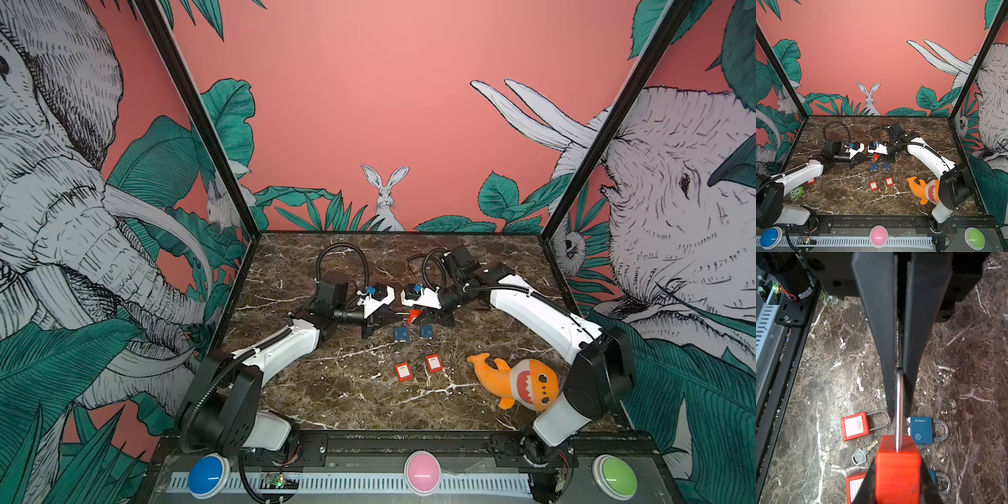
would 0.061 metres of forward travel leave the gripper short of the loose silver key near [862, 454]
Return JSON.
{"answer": true}
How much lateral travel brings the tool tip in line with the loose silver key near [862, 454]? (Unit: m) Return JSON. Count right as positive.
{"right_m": -0.06}
